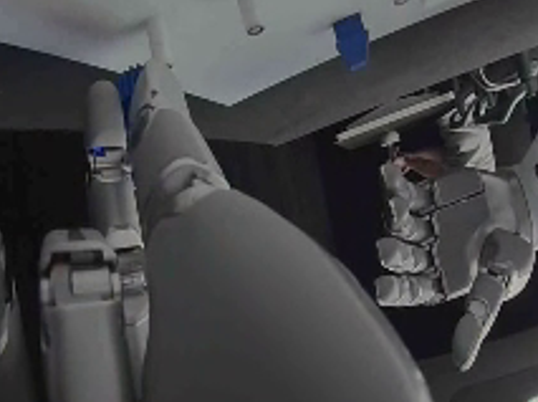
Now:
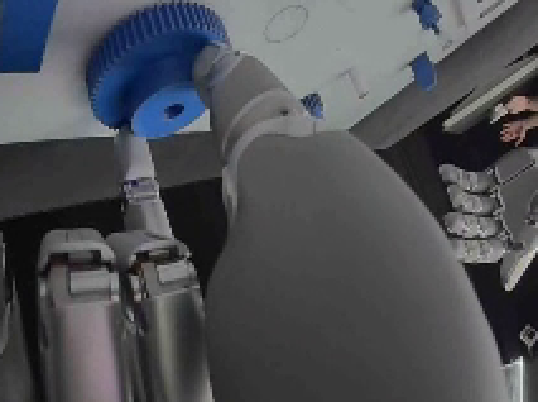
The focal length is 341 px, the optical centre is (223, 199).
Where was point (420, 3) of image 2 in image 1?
out of view
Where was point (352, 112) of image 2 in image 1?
[238, 76]
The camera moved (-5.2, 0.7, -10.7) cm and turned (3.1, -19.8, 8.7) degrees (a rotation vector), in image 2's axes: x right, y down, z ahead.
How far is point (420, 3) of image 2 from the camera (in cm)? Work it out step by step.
Match in image 1: out of view, so can't triangulate
Depth: about 17.7 cm
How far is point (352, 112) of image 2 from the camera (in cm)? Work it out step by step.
Match in image 1: (238, 76)
Lens distortion: too large to triangulate
Depth: about 34.3 cm
